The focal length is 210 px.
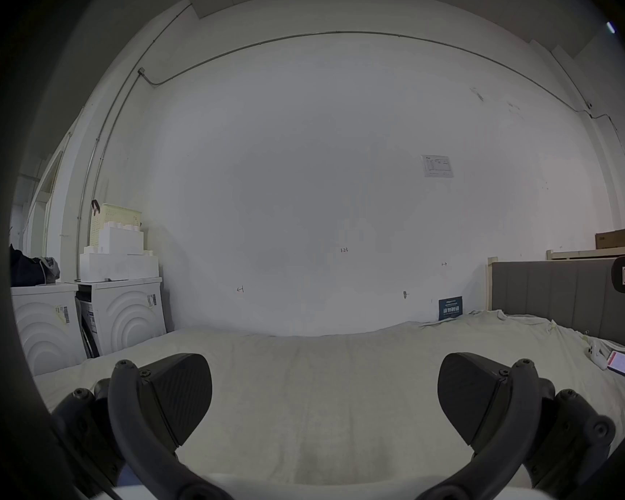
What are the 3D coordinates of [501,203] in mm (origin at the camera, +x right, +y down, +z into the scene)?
(1351, -346, 1039)

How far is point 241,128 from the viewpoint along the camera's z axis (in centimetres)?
128.8

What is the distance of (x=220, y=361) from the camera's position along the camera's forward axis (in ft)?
2.334

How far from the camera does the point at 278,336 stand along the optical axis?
3.456 feet

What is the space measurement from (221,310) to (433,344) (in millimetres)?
1213

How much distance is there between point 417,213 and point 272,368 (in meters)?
1.116

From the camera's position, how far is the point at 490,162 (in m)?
1.063

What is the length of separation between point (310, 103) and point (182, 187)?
1123mm

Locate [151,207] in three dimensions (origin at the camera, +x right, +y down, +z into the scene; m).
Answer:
(-1.354, -0.361, 1.363)

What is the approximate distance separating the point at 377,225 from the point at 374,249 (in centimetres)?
13.8

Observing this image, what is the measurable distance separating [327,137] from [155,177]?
4.776ft

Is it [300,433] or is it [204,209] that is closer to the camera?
[300,433]

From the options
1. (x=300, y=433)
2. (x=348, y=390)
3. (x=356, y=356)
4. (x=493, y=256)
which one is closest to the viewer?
(x=300, y=433)

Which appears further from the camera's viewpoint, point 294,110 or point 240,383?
point 294,110

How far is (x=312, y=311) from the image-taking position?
114.9 centimetres

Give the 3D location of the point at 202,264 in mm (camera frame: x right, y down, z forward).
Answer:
(-741, 95, 1259)

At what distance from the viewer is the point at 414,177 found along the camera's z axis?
113.2 cm

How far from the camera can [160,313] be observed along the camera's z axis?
3.646 ft

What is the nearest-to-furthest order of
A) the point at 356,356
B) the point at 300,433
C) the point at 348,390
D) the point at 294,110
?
1. the point at 300,433
2. the point at 348,390
3. the point at 356,356
4. the point at 294,110

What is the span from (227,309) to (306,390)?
86.6 centimetres

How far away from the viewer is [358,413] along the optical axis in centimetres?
39.5

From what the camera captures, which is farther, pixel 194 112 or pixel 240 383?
pixel 194 112

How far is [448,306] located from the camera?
105.1 cm
